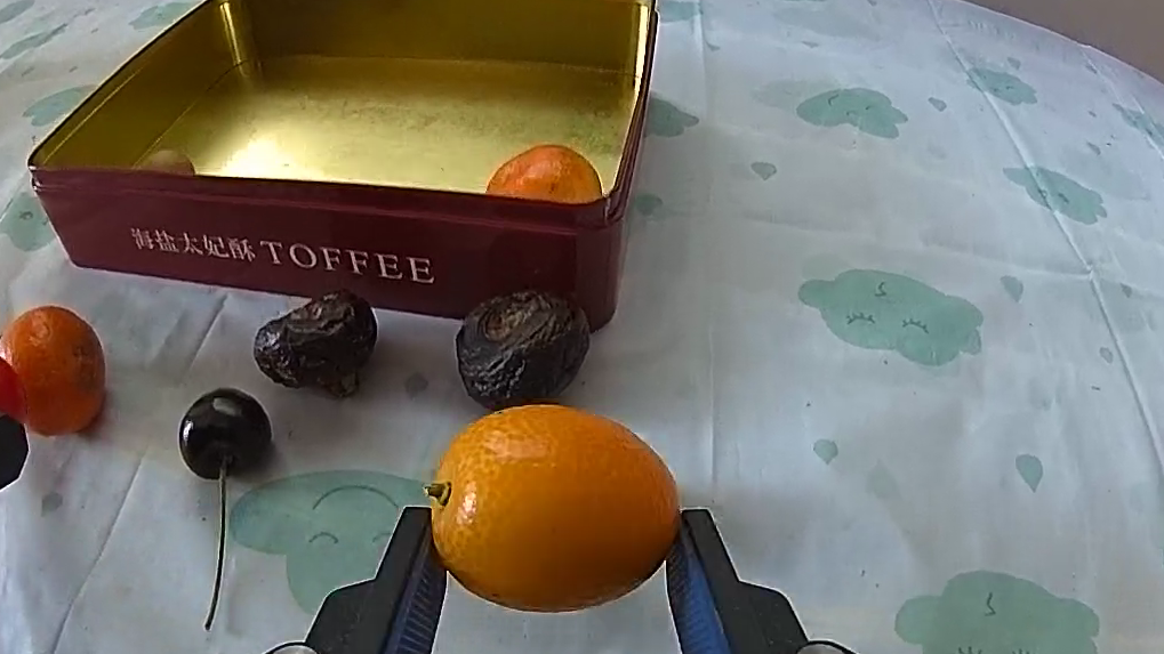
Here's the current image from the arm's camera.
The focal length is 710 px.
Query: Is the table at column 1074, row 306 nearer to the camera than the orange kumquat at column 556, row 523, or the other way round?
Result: the orange kumquat
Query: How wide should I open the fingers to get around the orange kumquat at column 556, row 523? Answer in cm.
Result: 4.0 cm
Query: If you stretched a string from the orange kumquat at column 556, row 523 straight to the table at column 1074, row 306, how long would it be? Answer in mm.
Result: 263 mm
